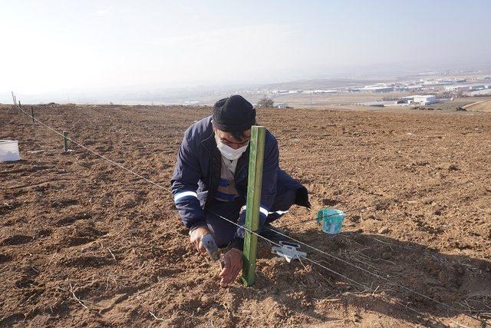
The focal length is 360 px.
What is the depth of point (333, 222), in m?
3.30
